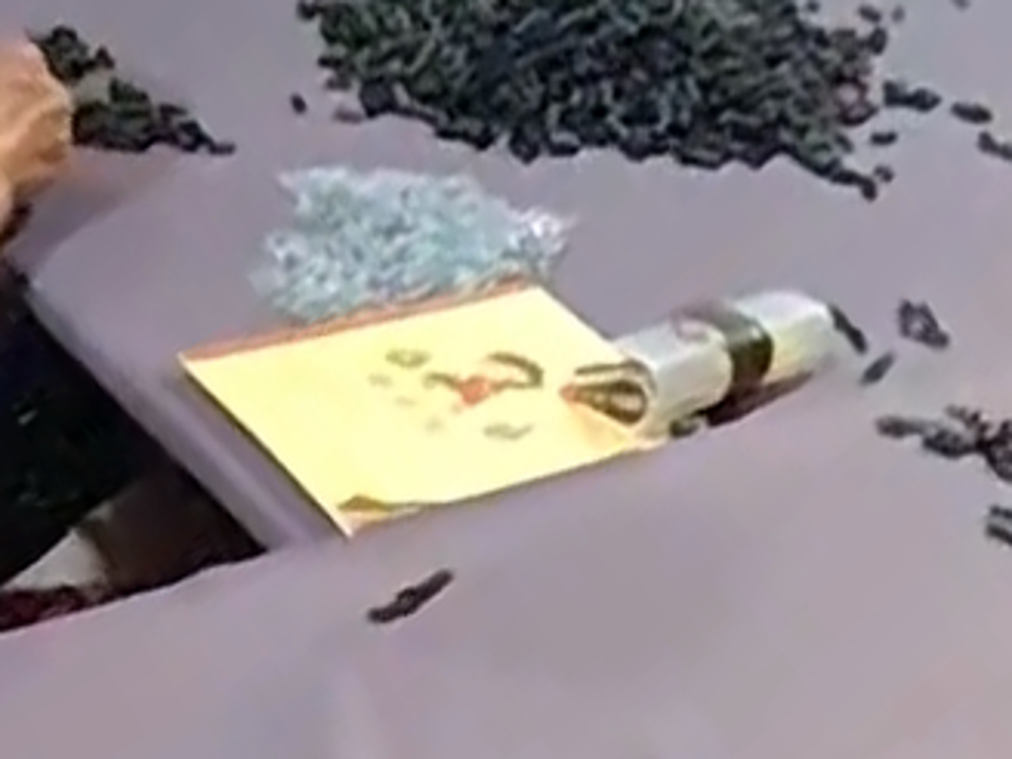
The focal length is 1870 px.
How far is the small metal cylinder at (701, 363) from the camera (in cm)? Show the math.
Edge pixels: (573, 402), (827, 305)
Real size ≈ 13.0 cm
Apparent size = sqrt((827 - 573)^2 + (402 - 305)^2) = 272 px
Depth = focal length * real size / apparent size = 1870 * 13.0 / 272 = 89.4 cm
